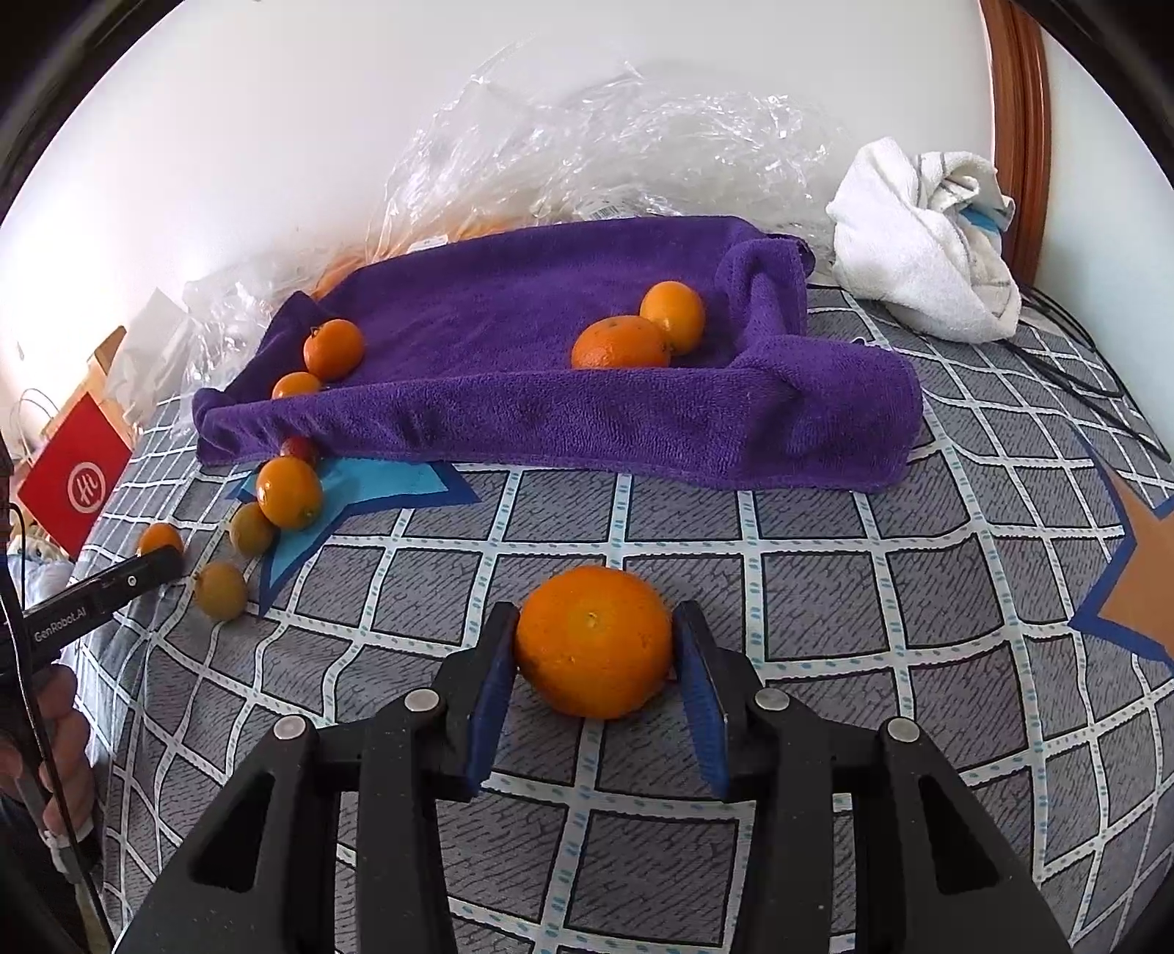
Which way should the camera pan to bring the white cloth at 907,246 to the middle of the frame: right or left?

right

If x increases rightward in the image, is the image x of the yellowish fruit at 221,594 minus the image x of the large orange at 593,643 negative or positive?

negative

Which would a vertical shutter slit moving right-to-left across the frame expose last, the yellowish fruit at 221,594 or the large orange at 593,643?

the yellowish fruit

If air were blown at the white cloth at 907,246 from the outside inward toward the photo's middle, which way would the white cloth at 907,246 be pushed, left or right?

left

